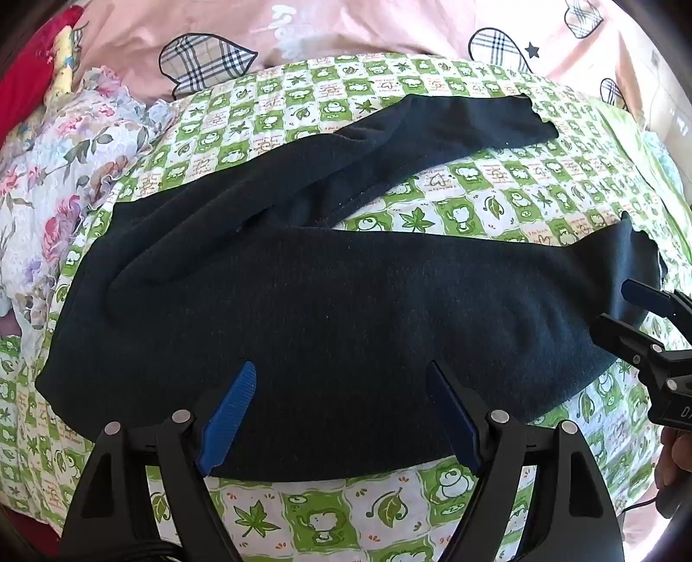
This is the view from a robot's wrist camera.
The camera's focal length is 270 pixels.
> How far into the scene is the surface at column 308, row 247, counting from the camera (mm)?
That's 184 mm.
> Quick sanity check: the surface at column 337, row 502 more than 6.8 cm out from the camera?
yep
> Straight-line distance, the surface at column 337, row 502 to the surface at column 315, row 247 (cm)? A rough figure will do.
~17 cm
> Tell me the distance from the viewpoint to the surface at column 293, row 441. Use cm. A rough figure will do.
About 13 cm.
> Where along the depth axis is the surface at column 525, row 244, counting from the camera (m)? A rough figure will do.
About 0.18 m.
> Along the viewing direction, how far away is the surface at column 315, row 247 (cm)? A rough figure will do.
Its depth is about 18 cm.
